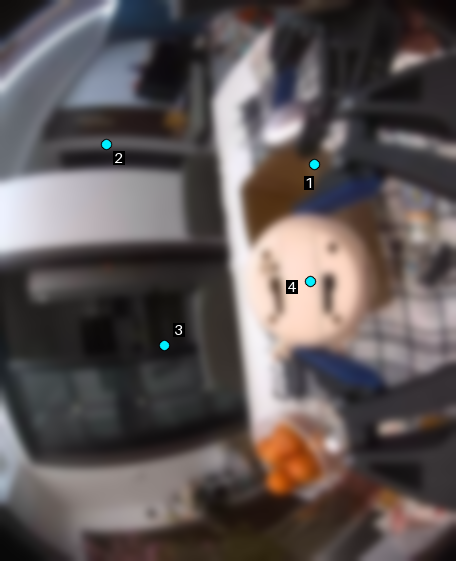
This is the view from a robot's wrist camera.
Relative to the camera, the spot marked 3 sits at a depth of 3.08 m.
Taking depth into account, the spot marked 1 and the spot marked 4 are 0.18 m apart.
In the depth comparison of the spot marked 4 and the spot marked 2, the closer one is the spot marked 4.
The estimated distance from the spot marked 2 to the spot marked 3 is 3.04 m.
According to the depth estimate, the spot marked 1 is 0.21 m from the camera.
